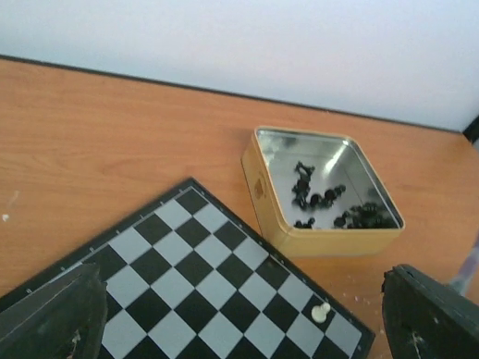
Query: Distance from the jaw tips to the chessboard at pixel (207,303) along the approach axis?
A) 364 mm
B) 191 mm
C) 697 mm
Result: B)
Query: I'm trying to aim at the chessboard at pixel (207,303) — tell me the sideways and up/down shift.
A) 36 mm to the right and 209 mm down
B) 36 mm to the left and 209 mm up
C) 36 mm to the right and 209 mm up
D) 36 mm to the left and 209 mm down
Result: D)
